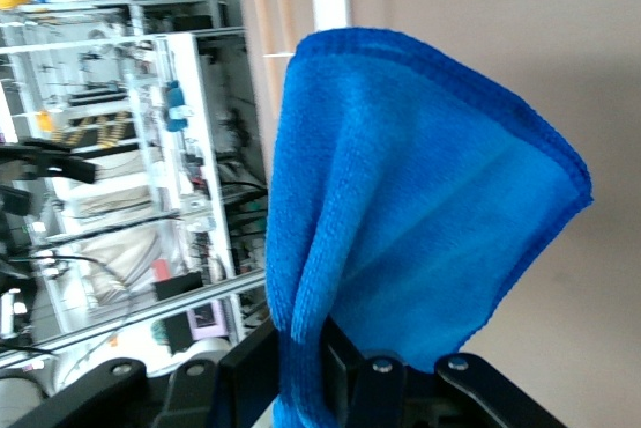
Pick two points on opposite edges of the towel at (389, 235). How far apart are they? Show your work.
Physical span: about 9.9 cm
Endpoints: (268, 235), (554, 235)
Span in pixels = 554 - 268 = 286 px
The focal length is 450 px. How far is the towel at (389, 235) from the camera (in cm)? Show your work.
Distance from the camera = focal length * physical span / span in pixels = 450 * 9.9 / 286 = 15.6 cm
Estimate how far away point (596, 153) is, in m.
0.43
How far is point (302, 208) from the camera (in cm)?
14.0
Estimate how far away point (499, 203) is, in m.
0.15
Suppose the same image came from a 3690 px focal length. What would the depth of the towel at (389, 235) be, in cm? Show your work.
Distance from the camera = focal length * physical span / span in pixels = 3690 * 9.9 / 286 = 127.7 cm
